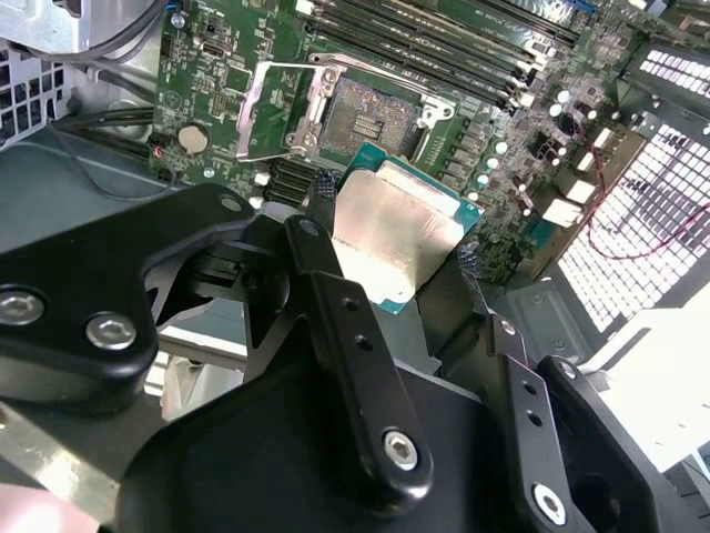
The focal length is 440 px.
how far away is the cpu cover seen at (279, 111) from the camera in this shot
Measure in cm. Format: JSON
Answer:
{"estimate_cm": 30.2}
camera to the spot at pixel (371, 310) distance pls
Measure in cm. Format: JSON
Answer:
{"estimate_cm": 8.9}
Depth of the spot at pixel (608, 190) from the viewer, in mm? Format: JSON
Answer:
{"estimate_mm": 292}
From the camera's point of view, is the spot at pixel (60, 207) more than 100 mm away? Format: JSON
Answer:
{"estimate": true}
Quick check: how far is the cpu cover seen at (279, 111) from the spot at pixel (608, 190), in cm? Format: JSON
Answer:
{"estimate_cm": 22.9}
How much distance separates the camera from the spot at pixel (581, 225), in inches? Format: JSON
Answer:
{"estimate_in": 12.1}
